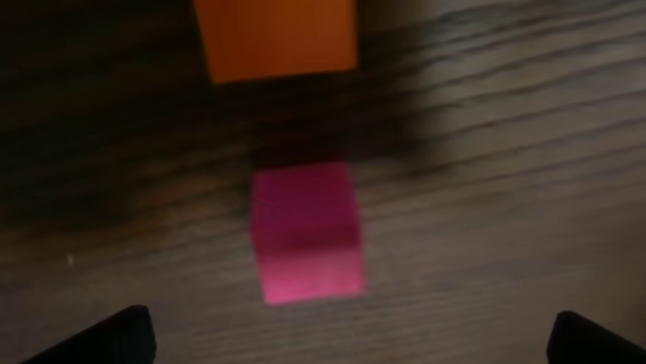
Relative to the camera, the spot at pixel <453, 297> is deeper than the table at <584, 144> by 3.3 cm.
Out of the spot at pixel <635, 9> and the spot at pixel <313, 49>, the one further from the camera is the spot at pixel <635, 9>.
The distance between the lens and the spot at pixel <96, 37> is 9.1 cm.
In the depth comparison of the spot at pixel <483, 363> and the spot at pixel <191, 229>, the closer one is the spot at pixel <191, 229>.
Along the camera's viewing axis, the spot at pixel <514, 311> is 16.2 cm out.
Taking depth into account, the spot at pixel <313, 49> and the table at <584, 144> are 9.5 cm apart.
